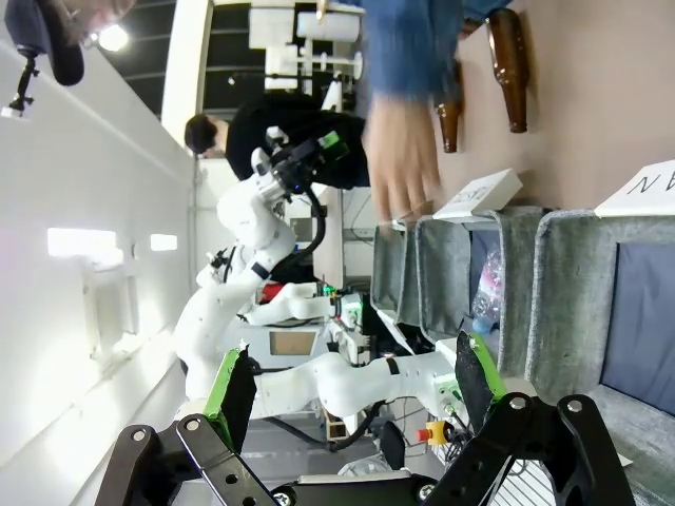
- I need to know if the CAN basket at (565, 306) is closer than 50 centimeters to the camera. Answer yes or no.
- Yes
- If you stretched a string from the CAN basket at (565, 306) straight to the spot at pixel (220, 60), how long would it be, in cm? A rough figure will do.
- Around 553 centimeters.
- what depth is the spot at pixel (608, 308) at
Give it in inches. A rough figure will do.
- 13 inches, roughly.
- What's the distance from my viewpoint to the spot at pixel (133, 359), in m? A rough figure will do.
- That's 2.97 meters.
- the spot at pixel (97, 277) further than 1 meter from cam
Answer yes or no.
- Yes
